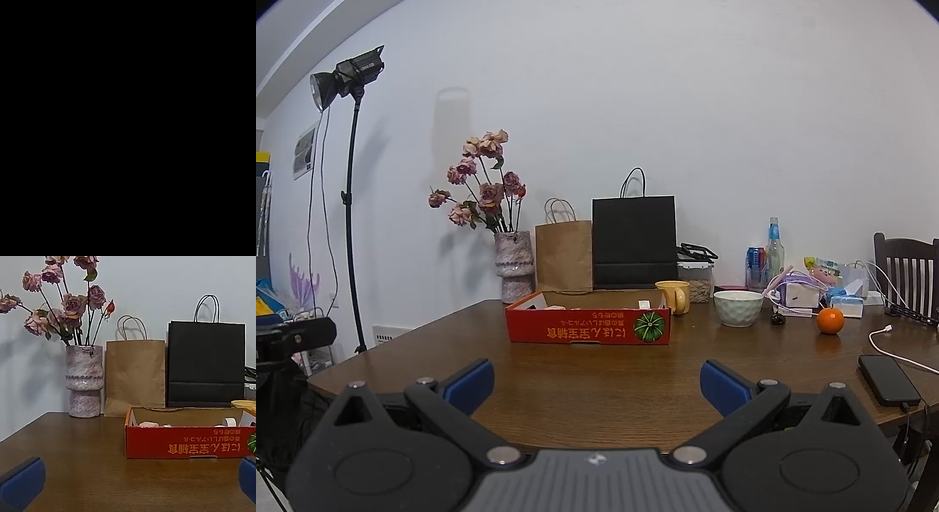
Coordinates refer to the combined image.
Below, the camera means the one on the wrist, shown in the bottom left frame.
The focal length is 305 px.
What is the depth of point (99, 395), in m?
1.043
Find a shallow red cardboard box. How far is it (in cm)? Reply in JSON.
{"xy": [200, 443], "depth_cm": 61.7}
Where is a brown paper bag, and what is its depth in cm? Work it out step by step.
Location: (135, 373)
Opposite edges: (105, 366), (164, 366)
Apparent size = 164 − 105 = 59 px
Physical size ≈ 20.6 cm
Depth = focal length × physical size / apparent size = 305 × 20.6 / 59 = 106.5 cm
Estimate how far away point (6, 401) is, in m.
1.124
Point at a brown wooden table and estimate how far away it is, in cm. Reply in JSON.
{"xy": [103, 479], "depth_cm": 51.9}
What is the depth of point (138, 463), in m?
0.599
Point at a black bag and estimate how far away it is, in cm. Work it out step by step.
Location: (206, 363)
Opposite edges: (168, 351), (244, 351)
Apparent size = 244 − 168 = 76 px
Physical size ≈ 25.7 cm
Depth = focal length × physical size / apparent size = 305 × 25.7 / 76 = 103.1 cm
